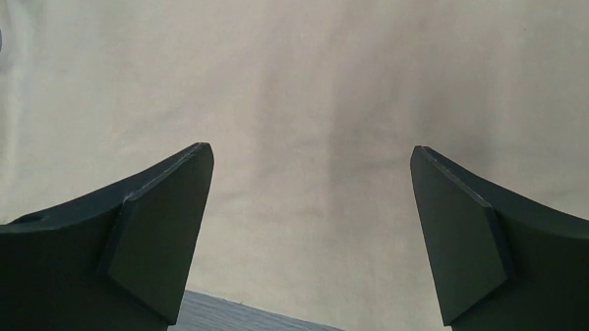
aim check on the white cloth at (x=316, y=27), tolerance 2 centimetres
True or false? False.
With 5.8 centimetres more along my pointing direction, would I still be short of the white cloth? True or false? True.
